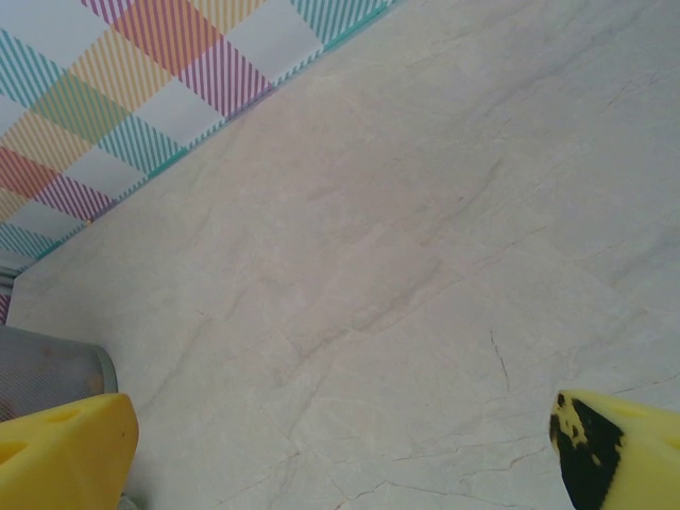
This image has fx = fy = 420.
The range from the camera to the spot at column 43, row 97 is 524 mm.
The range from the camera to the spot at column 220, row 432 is 405 mm.
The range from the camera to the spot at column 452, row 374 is 305 mm.
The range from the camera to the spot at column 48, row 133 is 570 mm.
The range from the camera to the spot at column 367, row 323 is 357 mm.
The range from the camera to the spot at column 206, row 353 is 450 mm.
